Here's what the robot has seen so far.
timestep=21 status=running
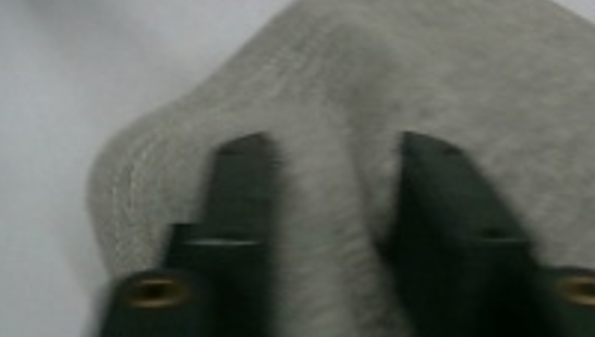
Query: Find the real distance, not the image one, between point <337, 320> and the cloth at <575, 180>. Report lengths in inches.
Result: Roughly 3.5 in
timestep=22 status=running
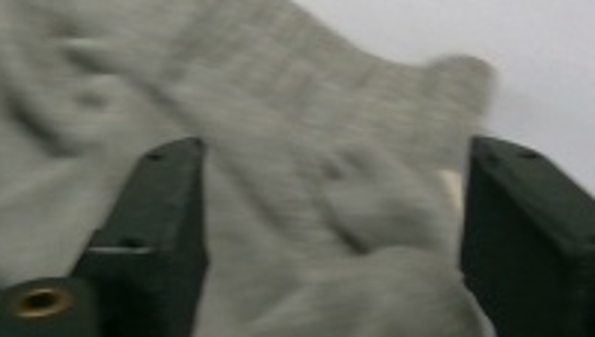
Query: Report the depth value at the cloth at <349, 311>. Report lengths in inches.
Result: Roughly 6.3 in
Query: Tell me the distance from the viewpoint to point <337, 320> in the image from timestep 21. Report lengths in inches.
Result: Roughly 4.7 in
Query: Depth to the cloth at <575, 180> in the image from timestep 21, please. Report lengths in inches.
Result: Roughly 6.8 in
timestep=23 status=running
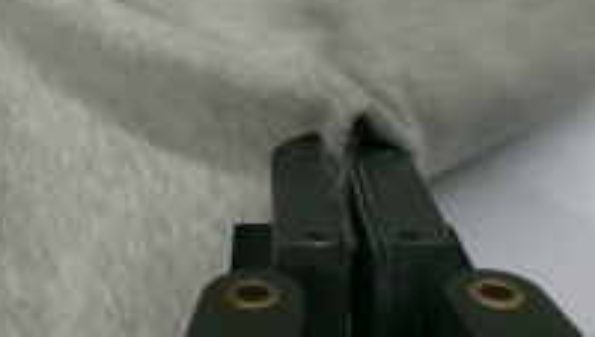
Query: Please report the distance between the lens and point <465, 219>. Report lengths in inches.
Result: Roughly 5.0 in
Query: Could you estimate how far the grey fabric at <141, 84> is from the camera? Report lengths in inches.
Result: Roughly 5.0 in
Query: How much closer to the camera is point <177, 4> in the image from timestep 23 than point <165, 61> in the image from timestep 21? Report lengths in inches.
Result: 2.2 in
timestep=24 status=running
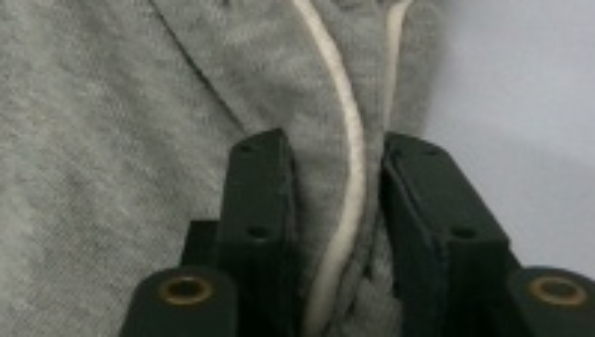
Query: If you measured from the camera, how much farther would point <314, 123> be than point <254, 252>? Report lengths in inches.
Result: Roughly 1.0 in
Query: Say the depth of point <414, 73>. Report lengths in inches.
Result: Roughly 4.2 in
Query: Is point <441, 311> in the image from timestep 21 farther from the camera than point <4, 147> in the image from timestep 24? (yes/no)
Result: No
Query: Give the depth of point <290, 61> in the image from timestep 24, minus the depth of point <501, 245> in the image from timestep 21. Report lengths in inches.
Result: 1.0 in
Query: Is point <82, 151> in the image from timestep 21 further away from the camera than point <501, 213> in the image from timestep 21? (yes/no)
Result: Yes
